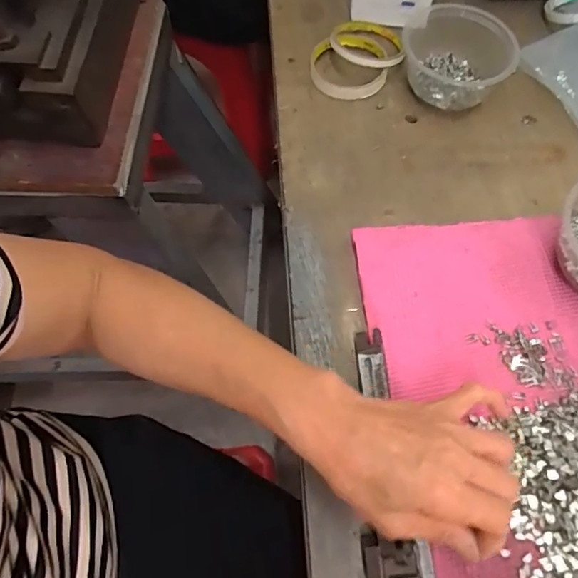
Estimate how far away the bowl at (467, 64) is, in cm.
52.8
